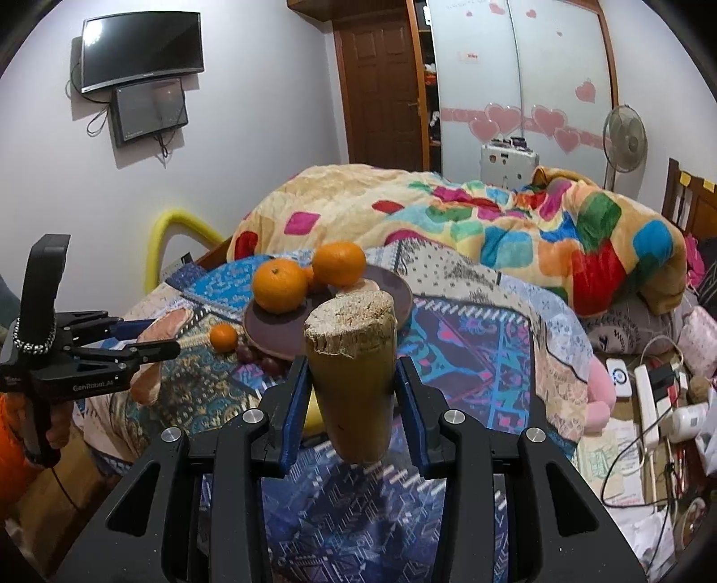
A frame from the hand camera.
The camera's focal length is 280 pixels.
- Which is farther from the spot the photo was taken from, pixel (316, 142) or the small tangerine at (223, 336)?
(A) the small tangerine at (223, 336) (B) pixel (316, 142)
- (B)
- the camera and pixel (239, 449) more than 26 millimetres apart?
(A) No (B) Yes
- (B)
- Camera distance of pixel (123, 328)?
(A) 401 millimetres (B) 47 millimetres (C) 96 millimetres (D) 196 millimetres
- (D)
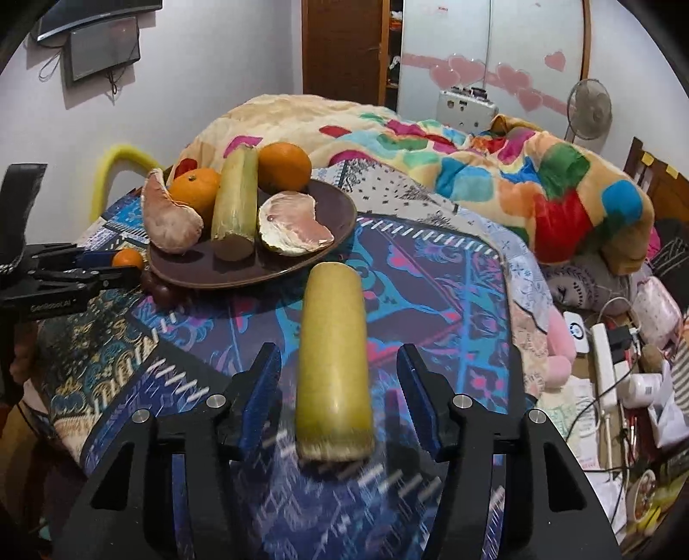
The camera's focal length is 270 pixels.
- Which is farther from the spot the photo was taken from, pixel (397, 440) or the bright blanket at (495, 172)?
(A) pixel (397, 440) (B) the bright blanket at (495, 172)
- (B)
- the camera and pixel (548, 287) more than 700 millimetres apart?
(A) No (B) Yes
- (A)
- Camera distance of pixel (398, 205)?
(A) 1200 millimetres (B) 263 millimetres (C) 562 millimetres
- (B)
